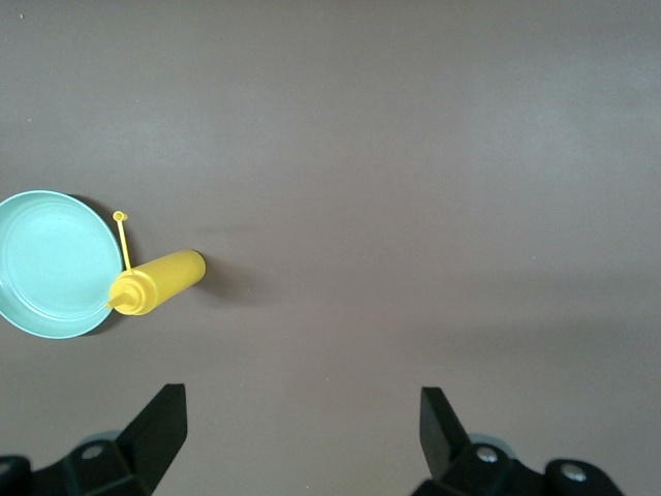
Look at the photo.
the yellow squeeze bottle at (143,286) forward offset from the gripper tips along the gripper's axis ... 22.9 cm
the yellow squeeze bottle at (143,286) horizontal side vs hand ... left
